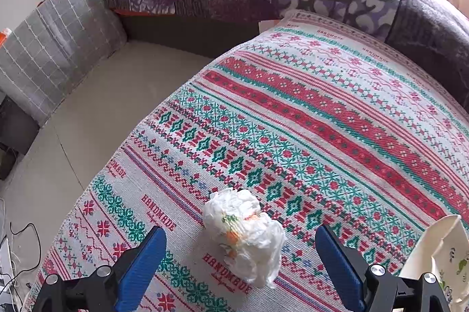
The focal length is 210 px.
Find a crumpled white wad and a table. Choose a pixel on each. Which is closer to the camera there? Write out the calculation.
Crumpled white wad: pixel (243, 236), depth ≈ 10.2 cm
Table: pixel (312, 126), depth ≈ 16.4 cm
Depths: 10.2 < 16.4
Answer: crumpled white wad
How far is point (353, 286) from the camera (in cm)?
6.4
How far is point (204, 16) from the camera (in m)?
0.421
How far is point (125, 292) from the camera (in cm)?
6.2
